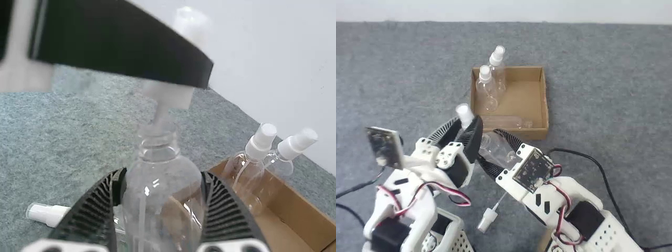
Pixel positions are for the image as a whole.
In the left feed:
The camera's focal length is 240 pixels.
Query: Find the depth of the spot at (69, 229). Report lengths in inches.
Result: Roughly 3.2in.
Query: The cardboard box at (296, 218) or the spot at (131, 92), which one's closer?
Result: The cardboard box at (296, 218) is closest.
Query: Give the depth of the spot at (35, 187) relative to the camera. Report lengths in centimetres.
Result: 29.2cm, roughly.
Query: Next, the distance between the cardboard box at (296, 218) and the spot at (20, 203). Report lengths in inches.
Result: I get 13.4in.
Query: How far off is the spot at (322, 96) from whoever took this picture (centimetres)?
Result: 42.0cm or so.
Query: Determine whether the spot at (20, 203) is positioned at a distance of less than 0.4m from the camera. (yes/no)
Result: Yes.
